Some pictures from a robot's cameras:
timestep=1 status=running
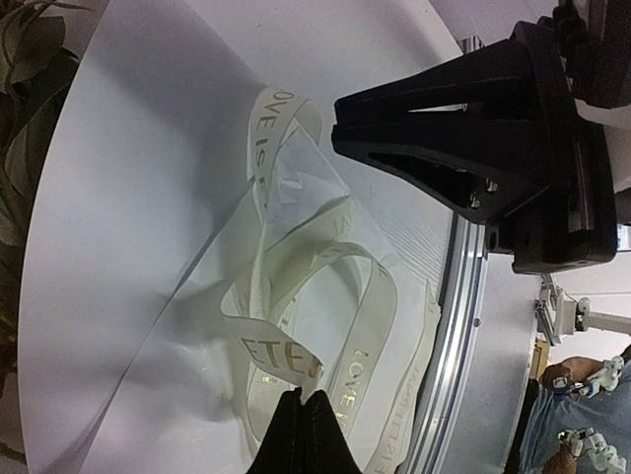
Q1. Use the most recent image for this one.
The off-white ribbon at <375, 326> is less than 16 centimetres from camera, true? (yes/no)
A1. No

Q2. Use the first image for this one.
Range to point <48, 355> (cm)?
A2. 11.0 centimetres

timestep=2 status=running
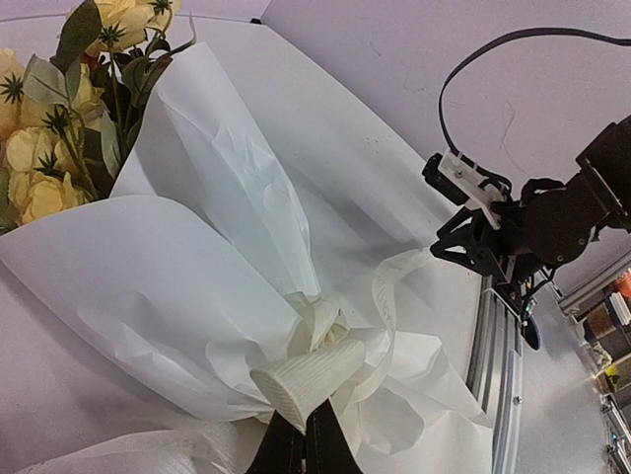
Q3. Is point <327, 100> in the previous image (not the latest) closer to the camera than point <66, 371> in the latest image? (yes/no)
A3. No

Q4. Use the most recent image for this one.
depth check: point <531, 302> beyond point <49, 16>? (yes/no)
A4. Yes

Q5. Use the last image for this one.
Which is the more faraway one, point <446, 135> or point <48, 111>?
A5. Point <446, 135>

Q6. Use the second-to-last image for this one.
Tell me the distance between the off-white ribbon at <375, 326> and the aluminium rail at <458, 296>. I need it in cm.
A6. 16.8 centimetres

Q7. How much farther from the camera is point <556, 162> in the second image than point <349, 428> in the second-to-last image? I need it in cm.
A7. 36.5 centimetres

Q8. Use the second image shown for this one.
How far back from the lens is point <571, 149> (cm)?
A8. 53.9 centimetres

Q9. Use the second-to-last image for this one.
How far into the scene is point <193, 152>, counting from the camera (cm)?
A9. 16.8 centimetres

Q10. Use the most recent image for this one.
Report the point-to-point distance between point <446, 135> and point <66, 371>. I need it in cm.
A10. 73.2 centimetres

